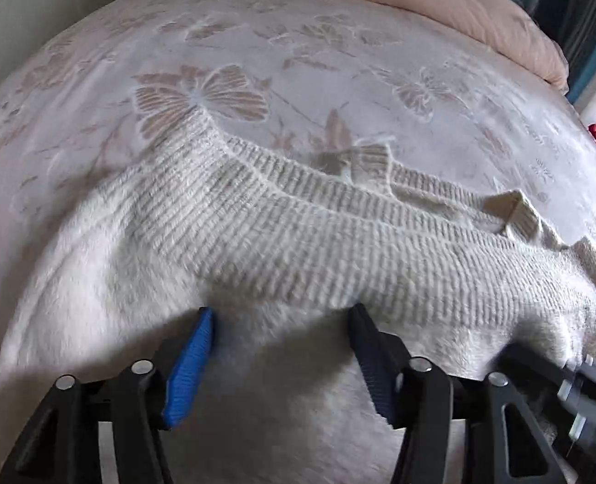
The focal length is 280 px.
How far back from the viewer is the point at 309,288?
0.12 meters

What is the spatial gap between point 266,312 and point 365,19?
57.3 cm

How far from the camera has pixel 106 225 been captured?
109 millimetres

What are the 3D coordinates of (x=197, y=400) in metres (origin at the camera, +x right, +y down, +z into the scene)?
(-0.040, 0.065, 0.096)

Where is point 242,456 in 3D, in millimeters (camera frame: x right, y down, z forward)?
(-20, 85, 86)

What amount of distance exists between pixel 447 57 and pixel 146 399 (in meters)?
0.61

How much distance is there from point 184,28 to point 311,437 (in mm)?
448

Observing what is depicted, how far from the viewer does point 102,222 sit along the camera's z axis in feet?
0.36

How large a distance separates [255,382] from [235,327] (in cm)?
2.4

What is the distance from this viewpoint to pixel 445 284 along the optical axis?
0.13 meters

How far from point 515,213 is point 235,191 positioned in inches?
9.15

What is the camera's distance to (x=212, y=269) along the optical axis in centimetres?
11.8

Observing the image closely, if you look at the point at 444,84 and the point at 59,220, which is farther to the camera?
the point at 444,84

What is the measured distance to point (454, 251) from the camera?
15.0 cm

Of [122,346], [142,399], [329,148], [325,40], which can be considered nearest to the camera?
[142,399]

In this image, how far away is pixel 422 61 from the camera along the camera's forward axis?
0.35m

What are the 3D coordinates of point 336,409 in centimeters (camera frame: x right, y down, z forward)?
(1.6, 6.7, 9.8)

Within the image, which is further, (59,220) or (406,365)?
(59,220)

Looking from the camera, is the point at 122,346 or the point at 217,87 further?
the point at 217,87

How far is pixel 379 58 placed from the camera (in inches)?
12.25

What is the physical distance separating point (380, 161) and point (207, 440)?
181mm

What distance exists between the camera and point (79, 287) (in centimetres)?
9.3

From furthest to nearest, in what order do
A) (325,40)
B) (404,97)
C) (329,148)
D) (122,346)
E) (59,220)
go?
(325,40)
(404,97)
(329,148)
(59,220)
(122,346)
